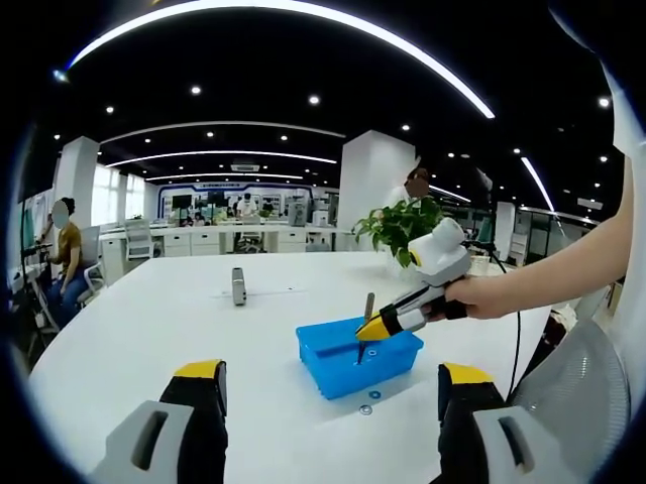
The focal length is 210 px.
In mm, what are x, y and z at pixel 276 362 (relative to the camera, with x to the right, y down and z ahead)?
(-93, 158, 297)

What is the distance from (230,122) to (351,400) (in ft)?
13.058

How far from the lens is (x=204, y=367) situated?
0.083 metres

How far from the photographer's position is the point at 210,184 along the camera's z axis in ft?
15.213

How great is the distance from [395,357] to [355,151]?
3.472 meters

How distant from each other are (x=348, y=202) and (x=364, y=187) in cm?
47.5

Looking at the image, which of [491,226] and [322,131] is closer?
[491,226]

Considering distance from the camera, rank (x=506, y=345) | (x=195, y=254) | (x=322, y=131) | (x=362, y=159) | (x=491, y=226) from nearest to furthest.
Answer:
1. (x=506, y=345)
2. (x=491, y=226)
3. (x=195, y=254)
4. (x=362, y=159)
5. (x=322, y=131)

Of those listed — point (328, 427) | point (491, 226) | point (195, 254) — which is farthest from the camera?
point (195, 254)

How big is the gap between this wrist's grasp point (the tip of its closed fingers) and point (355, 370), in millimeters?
137

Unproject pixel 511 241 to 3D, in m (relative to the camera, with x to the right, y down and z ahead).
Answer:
(4.553, -0.519, 4.116)

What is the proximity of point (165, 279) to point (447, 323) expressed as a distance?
87.1cm

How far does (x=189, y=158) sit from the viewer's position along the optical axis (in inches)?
154.96

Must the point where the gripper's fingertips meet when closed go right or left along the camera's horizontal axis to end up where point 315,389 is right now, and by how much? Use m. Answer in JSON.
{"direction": "left", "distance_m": 0.031}

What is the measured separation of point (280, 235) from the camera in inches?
102.52

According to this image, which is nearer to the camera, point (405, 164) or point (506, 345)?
point (506, 345)

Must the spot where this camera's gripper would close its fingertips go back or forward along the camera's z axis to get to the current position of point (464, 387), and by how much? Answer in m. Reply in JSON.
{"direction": "back", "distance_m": 0.044}

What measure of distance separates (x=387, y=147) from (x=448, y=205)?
253.5 centimetres

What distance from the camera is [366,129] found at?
2.944 m

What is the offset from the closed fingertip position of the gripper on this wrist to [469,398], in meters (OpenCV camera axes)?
(0.053, 0.000, -0.053)

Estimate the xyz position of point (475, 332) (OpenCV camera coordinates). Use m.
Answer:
(0.328, 0.165, 0.399)

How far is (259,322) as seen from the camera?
0.413 metres

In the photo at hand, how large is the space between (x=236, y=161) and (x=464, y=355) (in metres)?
5.753

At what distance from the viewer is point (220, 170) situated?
4.596 metres

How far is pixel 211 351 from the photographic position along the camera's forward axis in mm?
289

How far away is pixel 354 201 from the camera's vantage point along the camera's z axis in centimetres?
322.3

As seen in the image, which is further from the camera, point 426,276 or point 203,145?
point 203,145
